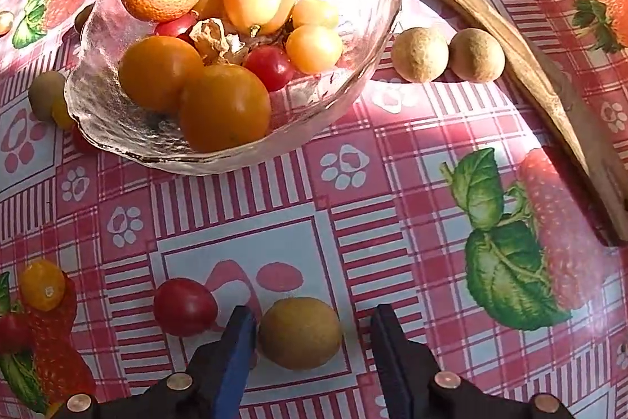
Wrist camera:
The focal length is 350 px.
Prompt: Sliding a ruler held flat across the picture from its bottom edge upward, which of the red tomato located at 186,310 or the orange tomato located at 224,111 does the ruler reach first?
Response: the red tomato

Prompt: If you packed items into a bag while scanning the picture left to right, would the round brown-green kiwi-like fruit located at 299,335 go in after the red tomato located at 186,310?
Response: yes

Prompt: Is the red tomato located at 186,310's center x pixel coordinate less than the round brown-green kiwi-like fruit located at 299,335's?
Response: yes

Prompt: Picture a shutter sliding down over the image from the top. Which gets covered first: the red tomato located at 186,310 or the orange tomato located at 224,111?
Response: the orange tomato

